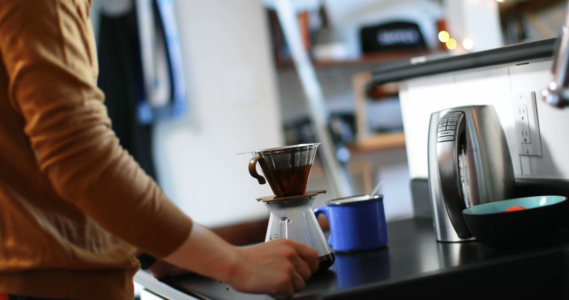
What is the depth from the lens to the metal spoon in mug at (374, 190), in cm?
101.0
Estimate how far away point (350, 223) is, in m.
0.958
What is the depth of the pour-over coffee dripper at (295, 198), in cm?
83.3
